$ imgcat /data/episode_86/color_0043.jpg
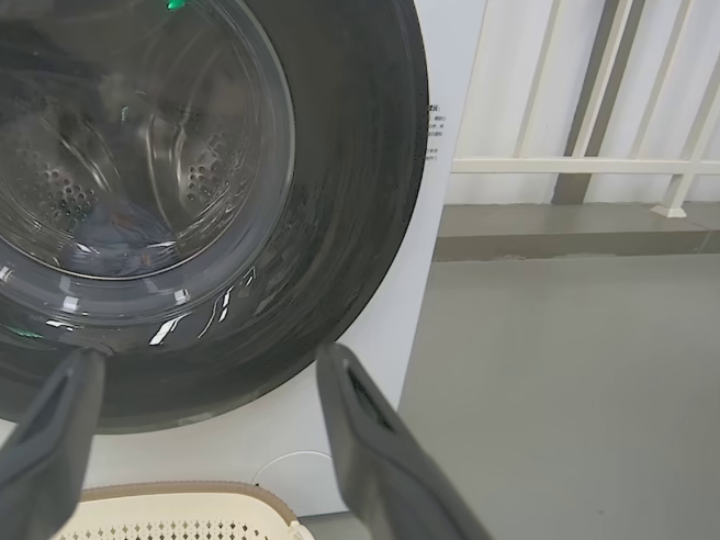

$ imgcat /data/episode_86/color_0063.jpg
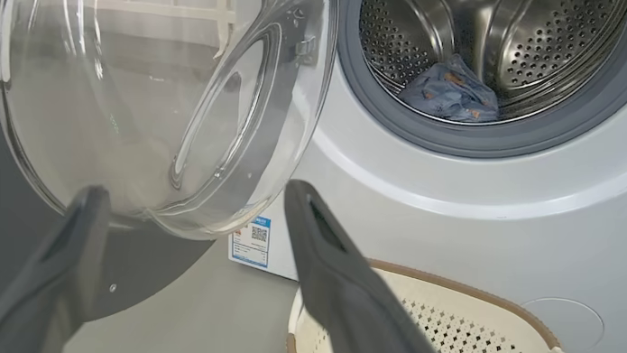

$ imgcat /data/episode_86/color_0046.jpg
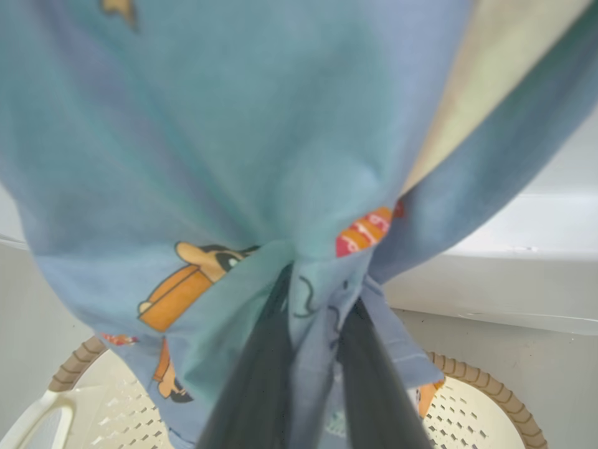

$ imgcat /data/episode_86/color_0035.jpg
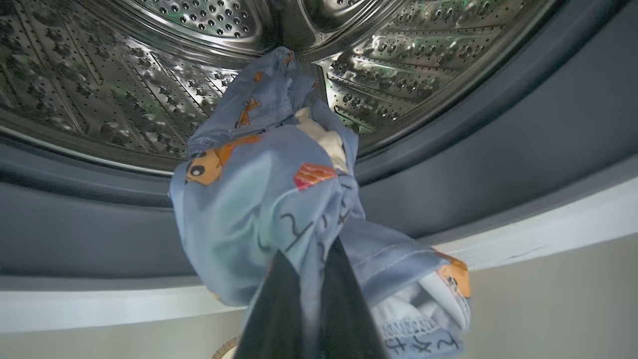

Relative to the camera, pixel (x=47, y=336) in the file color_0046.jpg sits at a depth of 31 centimetres.
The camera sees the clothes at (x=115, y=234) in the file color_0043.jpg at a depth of 42 centimetres.
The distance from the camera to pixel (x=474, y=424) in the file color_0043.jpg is 85 centimetres.
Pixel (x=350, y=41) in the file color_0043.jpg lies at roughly 36 centimetres from the camera.
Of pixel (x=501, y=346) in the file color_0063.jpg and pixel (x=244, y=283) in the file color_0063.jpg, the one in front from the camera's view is pixel (x=501, y=346) in the file color_0063.jpg.
